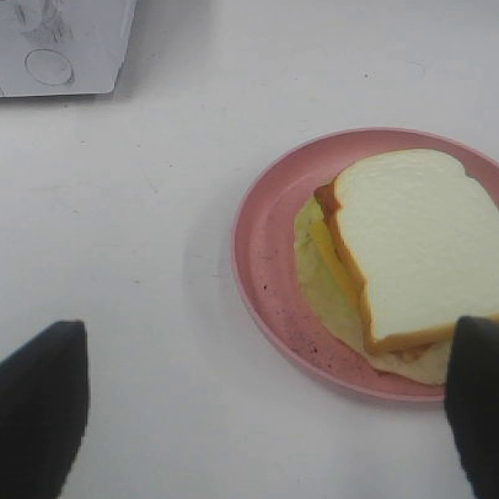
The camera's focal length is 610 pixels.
**Suppose the robot is aiming for the sandwich but is positioned above the round button seen at (48,66) by mistake. To fix this, should it move right or left?**
Right.

**Tallying items from right to left across the image, does the round button seen at (48,66) get tallied before the sandwich?**
No.

